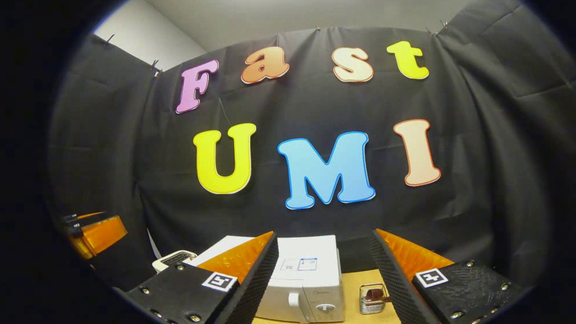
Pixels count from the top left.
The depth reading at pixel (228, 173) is 740 mm.
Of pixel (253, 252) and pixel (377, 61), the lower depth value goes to pixel (253, 252).
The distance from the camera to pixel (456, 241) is 479 mm.
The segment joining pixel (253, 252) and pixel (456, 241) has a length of 901 mm.
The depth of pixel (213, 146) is 754 mm.
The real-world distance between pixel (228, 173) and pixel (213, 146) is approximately 150 mm.
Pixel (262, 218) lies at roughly 715 mm from the camera.
